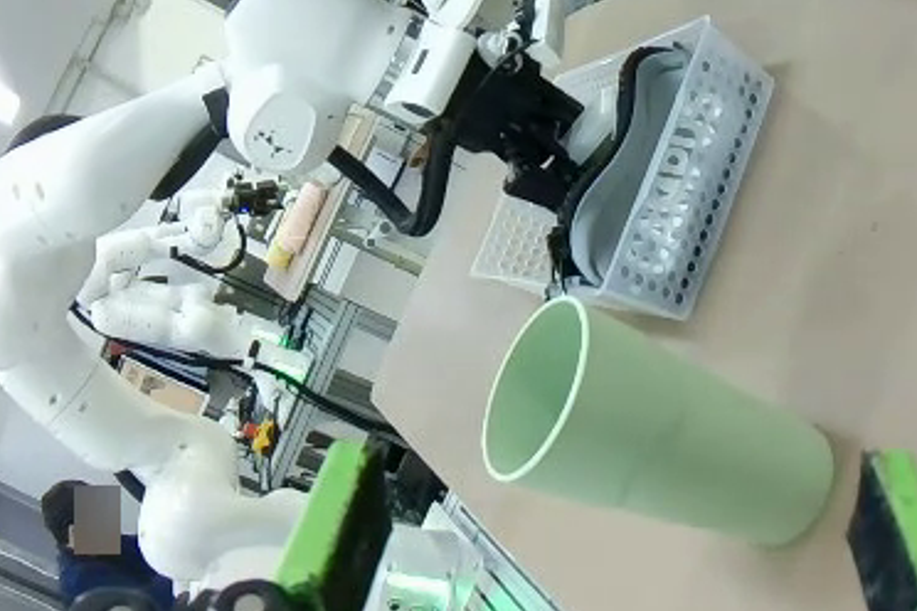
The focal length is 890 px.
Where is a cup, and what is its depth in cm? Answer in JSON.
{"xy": [600, 417], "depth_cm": 35.5}
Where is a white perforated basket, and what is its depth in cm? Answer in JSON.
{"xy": [666, 247], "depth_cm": 60.0}
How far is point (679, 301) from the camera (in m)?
0.601
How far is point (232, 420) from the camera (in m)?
2.818
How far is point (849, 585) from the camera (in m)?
0.373
